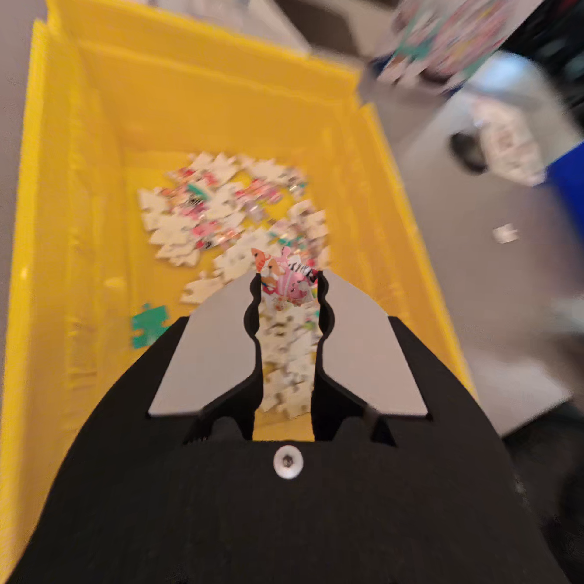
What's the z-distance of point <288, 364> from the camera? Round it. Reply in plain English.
The distance between the camera and point <288, 364> comes out to 0.21 metres.
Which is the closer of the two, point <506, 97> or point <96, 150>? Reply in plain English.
Checking point <506, 97> against point <96, 150>, the one with less depth is point <96, 150>.
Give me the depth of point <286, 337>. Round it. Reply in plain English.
The range from the camera to point <286, 337> is 0.22 metres.
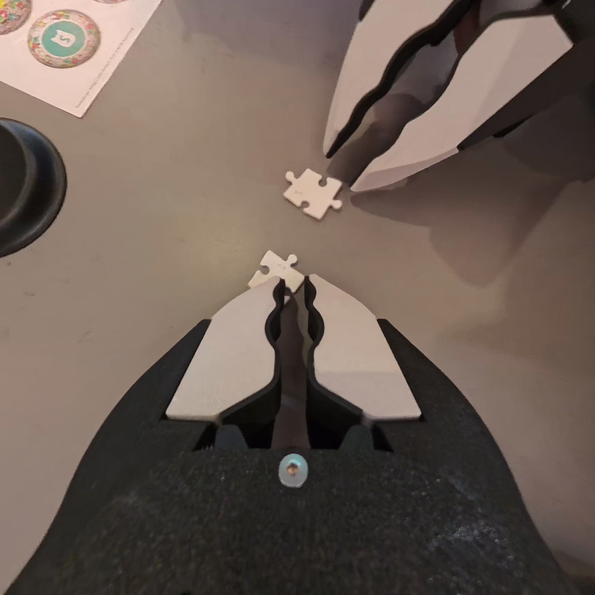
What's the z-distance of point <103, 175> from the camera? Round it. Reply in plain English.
The distance between the camera and point <103, 175> comes out to 0.16 metres.
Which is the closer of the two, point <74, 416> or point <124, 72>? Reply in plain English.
Checking point <74, 416> against point <124, 72>, the one with less depth is point <74, 416>.
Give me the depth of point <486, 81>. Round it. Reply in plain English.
The range from the camera to point <486, 81> is 0.10 metres.
